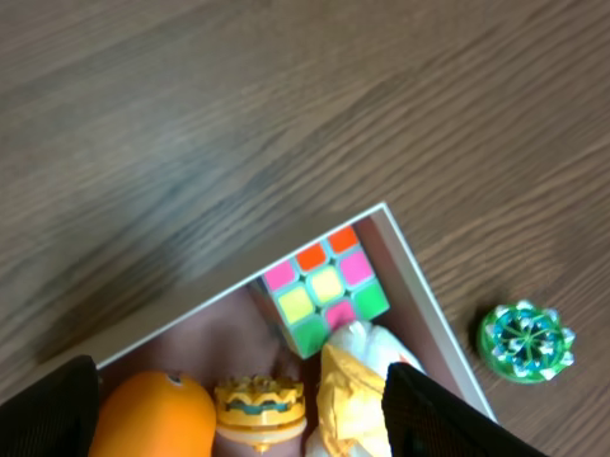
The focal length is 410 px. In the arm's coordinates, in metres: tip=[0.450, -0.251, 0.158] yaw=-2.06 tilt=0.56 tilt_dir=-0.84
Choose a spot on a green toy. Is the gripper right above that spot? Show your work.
Green toy: pixel (525, 342)
Spot straight below the gripper: (186, 301)
Error right in the image ≈ 0.219 m
Error up in the image ≈ -0.028 m
Image right, in the arm's axes = (cos(yaw), sin(yaw)) = (cos(-2.06), sin(-2.06)) = (-0.470, -0.883)
Image up, in the arm's axes = (-sin(yaw), cos(yaw)) = (0.883, -0.470)
Move = error right * image right + error up * image up = 0.219 * (-0.470, -0.883) + (-0.028) * (0.883, -0.470) = (-0.128, -0.180) m
Target = tip + move = (0.450, -0.251) + (-0.128, -0.180) = (0.322, -0.431) m
Distance to move = sqrt((-0.128)^2 + (-0.180)^2) = 0.221 m
Lined up (within 0.02 m)? 0.221 >= 0.02, so no
